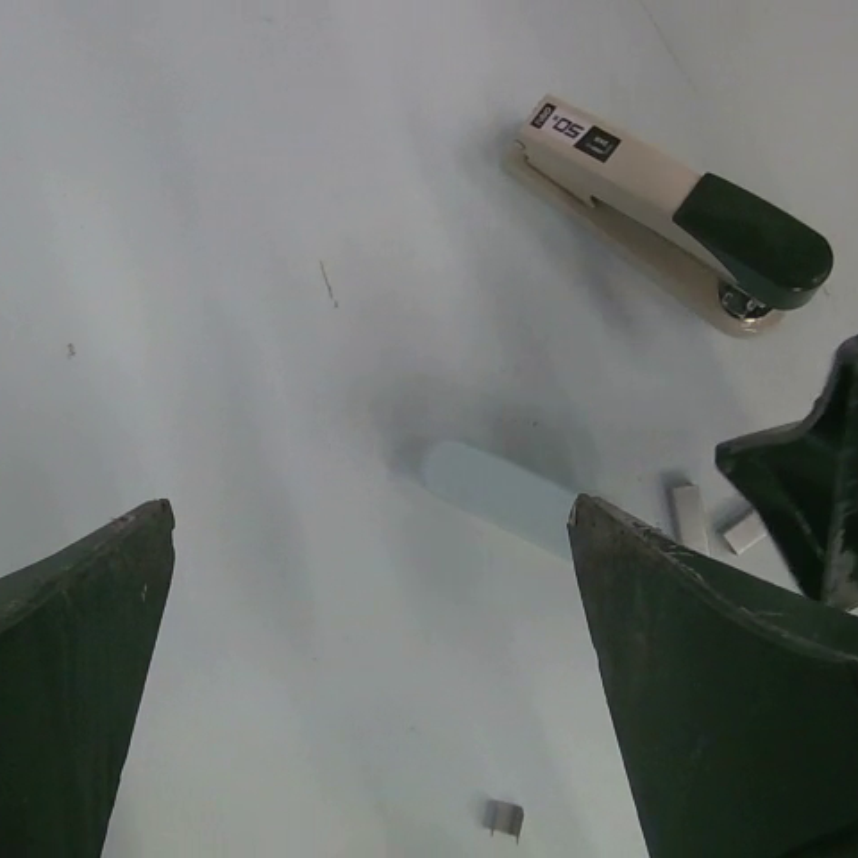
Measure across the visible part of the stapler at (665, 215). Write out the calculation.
Actual span ≈ 14.3 cm
Edges: (524, 125), (803, 303)
Apparent span = √((803 − 524)² + (303 − 125)²) = 331 px
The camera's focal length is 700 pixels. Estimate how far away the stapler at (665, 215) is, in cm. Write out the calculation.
Depth = focal length × actual span ÷ apparent span = 700 × 14.3 ÷ 331 = 30.2 cm
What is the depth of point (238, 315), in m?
0.351
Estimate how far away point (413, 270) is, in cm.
34.7
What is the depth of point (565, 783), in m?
0.330
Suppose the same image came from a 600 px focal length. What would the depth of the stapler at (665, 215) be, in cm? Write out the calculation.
Depth = focal length × actual span ÷ apparent span = 600 × 14.3 ÷ 331 = 25.9 cm
